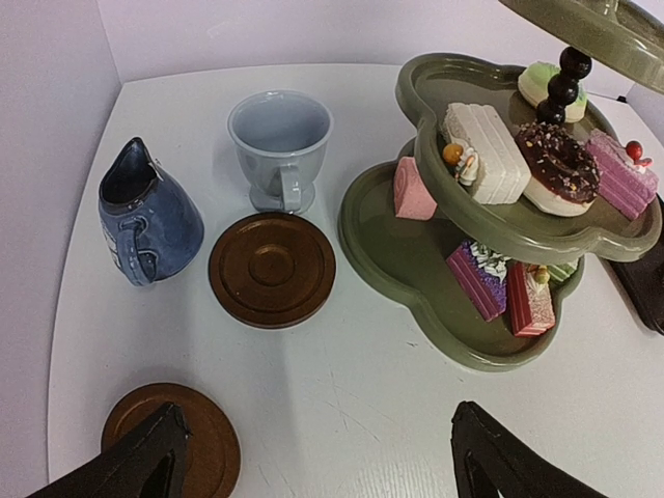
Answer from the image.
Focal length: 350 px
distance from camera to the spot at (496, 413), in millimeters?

approx. 251 millimeters

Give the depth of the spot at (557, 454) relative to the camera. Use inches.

approx. 9 inches

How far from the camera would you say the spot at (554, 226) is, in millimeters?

approx. 185 millimeters

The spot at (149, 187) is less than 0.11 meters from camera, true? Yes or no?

no

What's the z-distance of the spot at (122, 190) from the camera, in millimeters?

approx. 260 millimeters

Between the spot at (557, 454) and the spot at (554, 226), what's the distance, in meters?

approx. 0.22 meters

